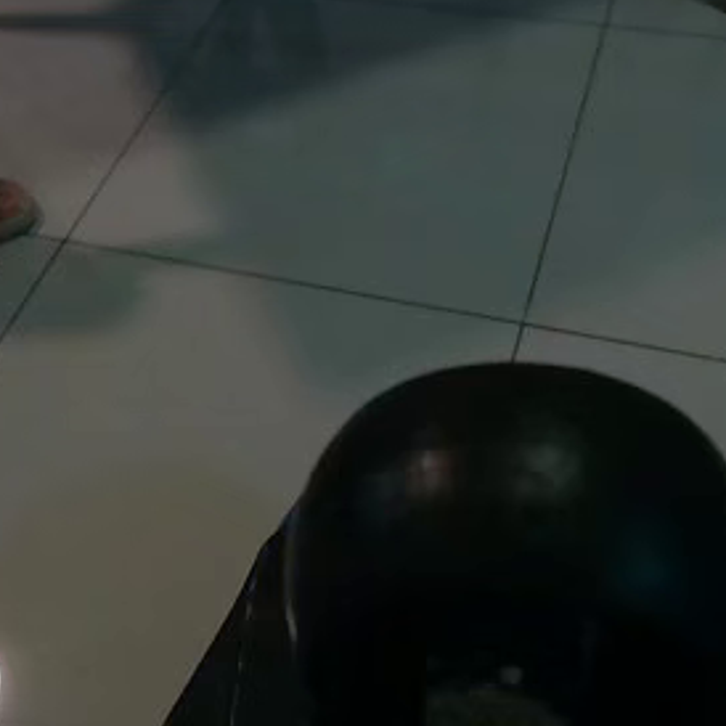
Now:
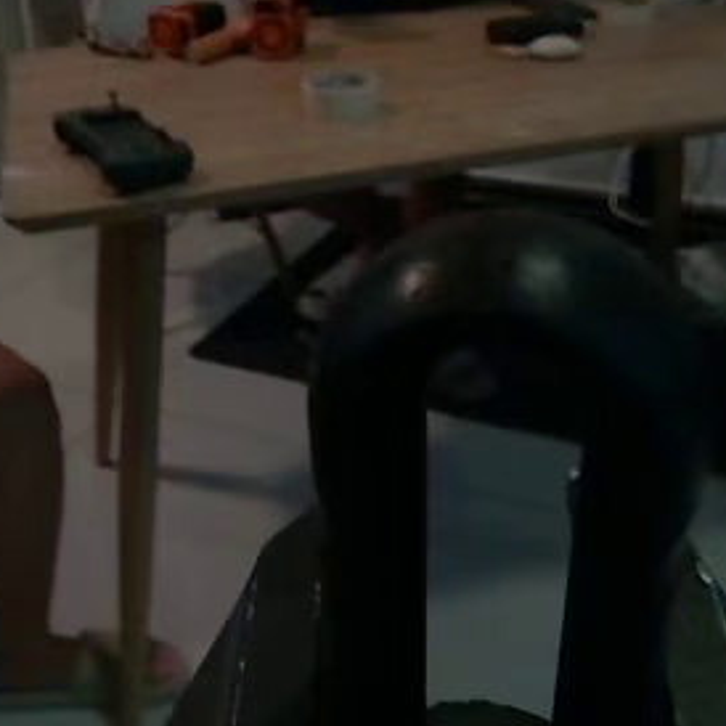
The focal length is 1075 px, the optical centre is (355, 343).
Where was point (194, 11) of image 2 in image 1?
out of view
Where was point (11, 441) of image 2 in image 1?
out of view
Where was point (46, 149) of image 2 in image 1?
out of view
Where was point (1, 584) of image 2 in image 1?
out of view
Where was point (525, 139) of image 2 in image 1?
out of view
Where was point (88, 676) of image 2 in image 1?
out of view
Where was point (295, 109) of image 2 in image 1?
out of view
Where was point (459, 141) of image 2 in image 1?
out of view
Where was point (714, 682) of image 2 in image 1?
on the gripper
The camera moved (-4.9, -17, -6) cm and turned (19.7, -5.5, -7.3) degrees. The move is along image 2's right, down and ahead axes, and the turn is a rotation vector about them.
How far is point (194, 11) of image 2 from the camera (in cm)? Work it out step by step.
In image 1: out of view, so can't triangulate
Depth ≈ 137.8 cm
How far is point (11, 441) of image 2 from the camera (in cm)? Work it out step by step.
In image 1: out of view, so can't triangulate
Depth ≈ 112.3 cm
